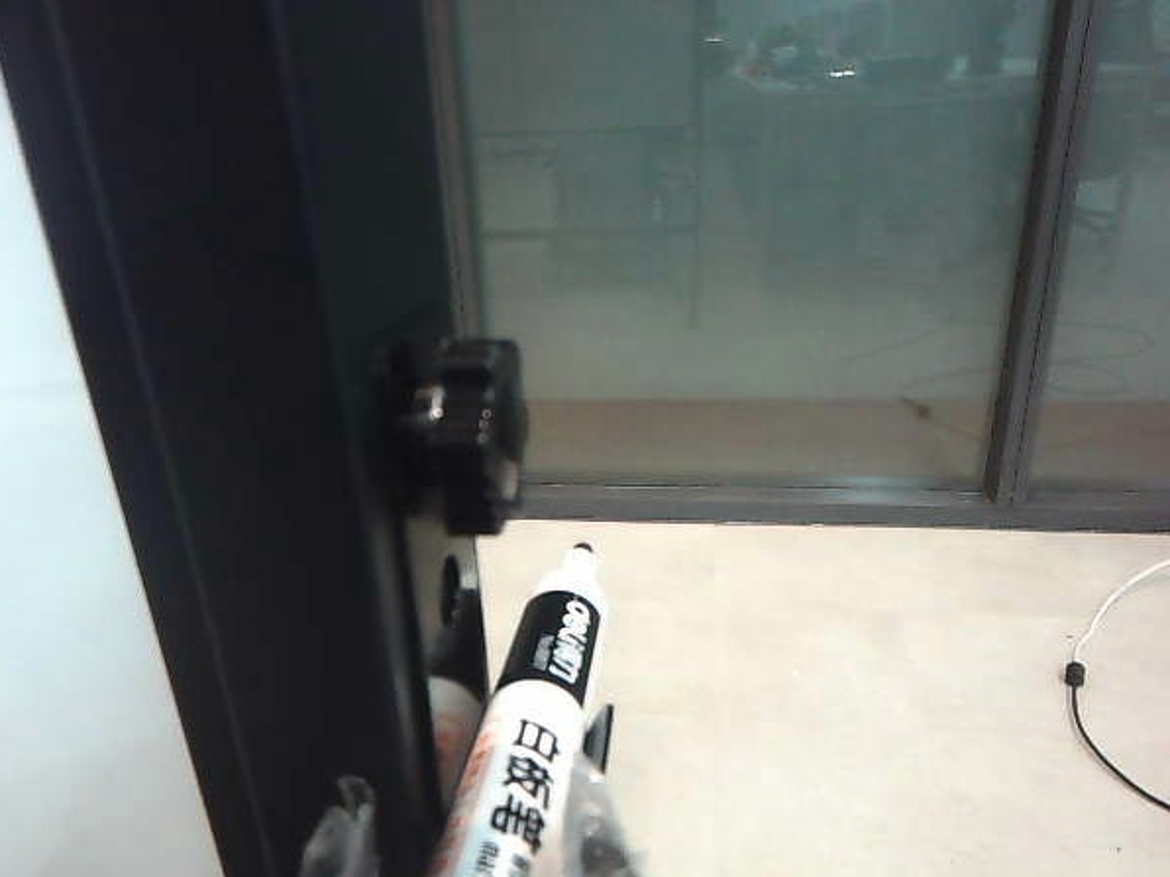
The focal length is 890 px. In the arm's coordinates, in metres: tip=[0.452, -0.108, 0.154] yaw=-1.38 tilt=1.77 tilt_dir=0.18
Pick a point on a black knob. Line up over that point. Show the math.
Black knob: pixel (456, 430)
Spot straight below the gripper: (473, 870)
Offset right in the image ≈ 0.000 m
Offset up in the image ≈ 0.010 m
Image right, in the arm's axes = (cos(yaw), sin(yaw)) = (cos(-1.38), sin(-1.38)) = (0.190, -0.982)
Image up, in the arm's axes = (-sin(yaw), cos(yaw)) = (0.982, 0.190)
Move = offset right × image right + offset up × image up = 0.000 × (0.190, -0.982) + 0.010 × (0.982, 0.190) = (0.010, 0.002) m
Target = tip + move = (0.452, -0.108) + (0.010, 0.002) = (0.462, -0.106) m
Distance to move = √(0.010² + 0.002²) = 0.010 m
Already lined up (within 0.02 m)? 0.010 < 0.02, so yes
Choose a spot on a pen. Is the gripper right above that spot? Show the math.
Pen: pixel (538, 724)
Spot straight below the gripper: (473, 870)
Offset right in the image ≈ 0.006 m
Offset up in the image ≈ 0.025 m
Image right, in the arm's axes = (cos(yaw), sin(yaw)) = (cos(-1.38), sin(-1.38)) = (0.190, -0.982)
Image up, in the arm's axes = (-sin(yaw), cos(yaw)) = (0.982, 0.190)
Move = offset right × image right + offset up × image up = 0.006 × (0.190, -0.982) + 0.025 × (0.982, 0.190) = (0.026, -0.001) m
Target = tip + move = (0.452, -0.108) + (0.026, -0.001) = (0.478, -0.109) m
Distance to move = √(0.026² + (-0.001)²) = 0.026 m
Lined up (within 0.02 m)? 0.026 ≥ 0.02, so no
